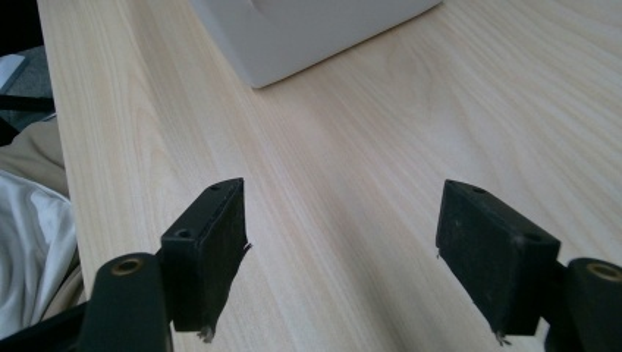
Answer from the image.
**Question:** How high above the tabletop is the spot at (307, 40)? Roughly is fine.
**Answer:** 3 cm

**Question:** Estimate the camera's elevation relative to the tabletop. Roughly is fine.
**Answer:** 18 cm

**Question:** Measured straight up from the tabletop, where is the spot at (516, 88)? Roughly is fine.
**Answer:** 0 cm

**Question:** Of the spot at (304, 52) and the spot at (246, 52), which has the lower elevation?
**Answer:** the spot at (304, 52)

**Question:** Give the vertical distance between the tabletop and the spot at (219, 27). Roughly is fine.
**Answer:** 6 cm

